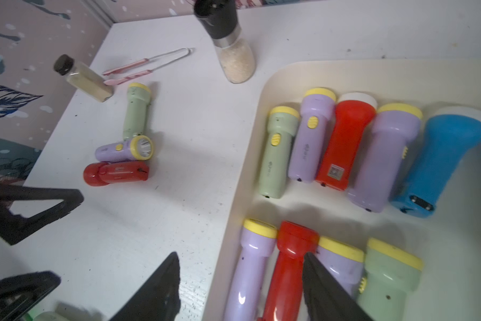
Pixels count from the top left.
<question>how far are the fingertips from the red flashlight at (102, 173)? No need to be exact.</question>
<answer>14 in</answer>
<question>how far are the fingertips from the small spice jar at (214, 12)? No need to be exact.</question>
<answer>11 in</answer>
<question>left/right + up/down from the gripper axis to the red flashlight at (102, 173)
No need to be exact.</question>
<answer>left: 10 in / down: 3 in</answer>
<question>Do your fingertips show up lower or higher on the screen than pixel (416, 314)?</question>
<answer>higher</answer>
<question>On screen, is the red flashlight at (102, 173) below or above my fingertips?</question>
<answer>above</answer>
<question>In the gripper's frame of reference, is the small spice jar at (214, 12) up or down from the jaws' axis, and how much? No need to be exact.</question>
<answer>up: 6 in</answer>
